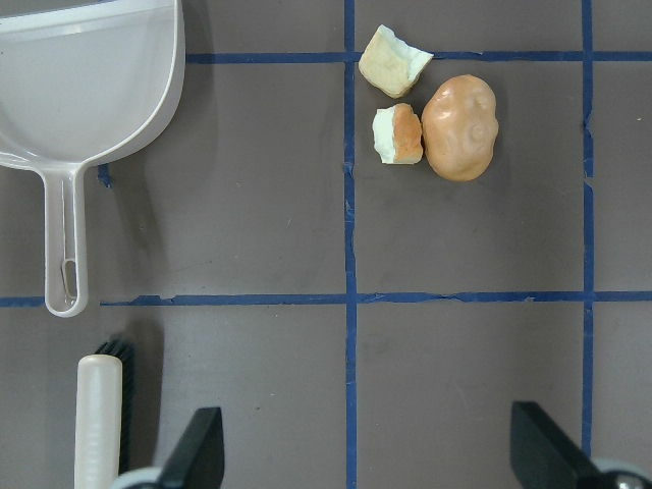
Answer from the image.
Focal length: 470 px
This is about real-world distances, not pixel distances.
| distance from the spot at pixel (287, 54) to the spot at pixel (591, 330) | 40.8 centimetres |
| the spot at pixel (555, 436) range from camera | 12.2 centimetres |
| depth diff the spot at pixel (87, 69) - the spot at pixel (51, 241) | 7.4 centimetres |
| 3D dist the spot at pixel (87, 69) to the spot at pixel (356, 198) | 29.3 centimetres |
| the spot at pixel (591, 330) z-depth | 47.4 centimetres |
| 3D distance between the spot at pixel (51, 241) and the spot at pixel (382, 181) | 29.9 centimetres |
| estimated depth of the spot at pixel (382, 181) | 47.0 centimetres |
